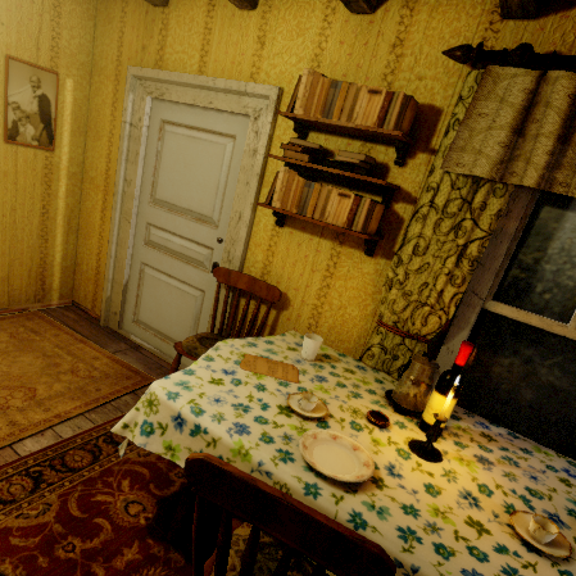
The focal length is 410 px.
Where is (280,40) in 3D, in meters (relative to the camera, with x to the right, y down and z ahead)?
(-0.06, -1.61, 2.84)

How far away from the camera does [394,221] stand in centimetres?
257

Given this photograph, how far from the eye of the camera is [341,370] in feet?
7.84

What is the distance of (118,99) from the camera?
3.66 meters

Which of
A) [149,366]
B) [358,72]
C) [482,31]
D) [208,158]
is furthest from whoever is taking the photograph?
[149,366]

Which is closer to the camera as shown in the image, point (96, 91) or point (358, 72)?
point (358, 72)

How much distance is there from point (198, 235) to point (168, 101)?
1.10 meters

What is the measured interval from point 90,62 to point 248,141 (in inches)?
75.6

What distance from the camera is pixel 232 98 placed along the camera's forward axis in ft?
10.1

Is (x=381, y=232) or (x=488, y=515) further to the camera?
(x=381, y=232)

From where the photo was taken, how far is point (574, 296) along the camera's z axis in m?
2.21

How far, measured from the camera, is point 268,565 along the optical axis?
1.32 m

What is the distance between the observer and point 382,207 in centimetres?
249

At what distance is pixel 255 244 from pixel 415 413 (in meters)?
1.66

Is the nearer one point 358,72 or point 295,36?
point 358,72

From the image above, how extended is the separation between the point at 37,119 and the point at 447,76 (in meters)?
3.21

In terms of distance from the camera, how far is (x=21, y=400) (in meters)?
2.63

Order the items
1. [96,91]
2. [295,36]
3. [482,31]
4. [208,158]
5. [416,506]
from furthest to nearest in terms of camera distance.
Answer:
[96,91], [208,158], [295,36], [482,31], [416,506]

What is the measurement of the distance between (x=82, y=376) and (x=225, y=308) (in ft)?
4.15

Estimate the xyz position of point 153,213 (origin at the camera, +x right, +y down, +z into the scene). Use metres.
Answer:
(-1.21, -0.65, 3.66)

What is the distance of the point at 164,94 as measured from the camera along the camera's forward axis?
339 cm

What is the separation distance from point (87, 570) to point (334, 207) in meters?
2.24

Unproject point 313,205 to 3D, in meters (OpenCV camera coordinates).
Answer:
(0.15, -0.49, 2.55)
